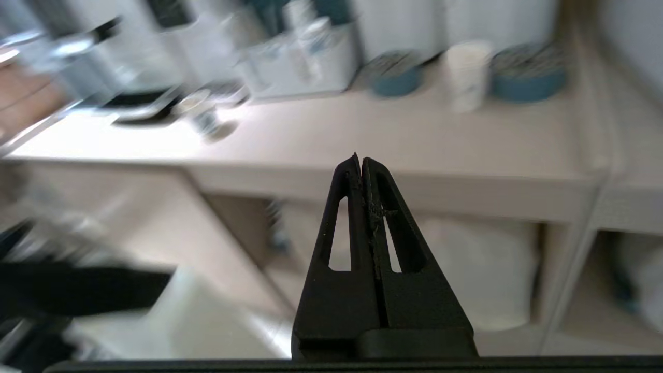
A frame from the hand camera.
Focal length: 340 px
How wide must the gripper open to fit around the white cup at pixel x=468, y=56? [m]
0.076 m
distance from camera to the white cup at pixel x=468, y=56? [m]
0.570 m
